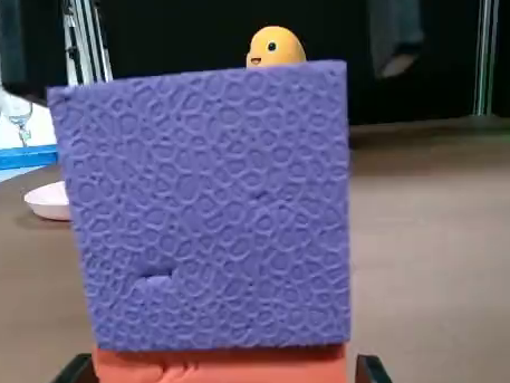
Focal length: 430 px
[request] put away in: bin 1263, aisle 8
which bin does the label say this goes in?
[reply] it goes in bin 1263.
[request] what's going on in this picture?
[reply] a textured purple block sits upright on top of something orange, with a little yellow toy with a face peeking over from behind it.
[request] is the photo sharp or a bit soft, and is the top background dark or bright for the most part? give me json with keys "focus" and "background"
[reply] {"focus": "a bit soft", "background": "mostly dark"}
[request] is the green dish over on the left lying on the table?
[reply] it's on the table, but it's pale pink
[request] What's the distance from my viewpoint to the purple block @ <209, 203> in centimeters?
[reply] The purple block @ <209, 203> lies at roughly 9.4 centimeters from the camera.
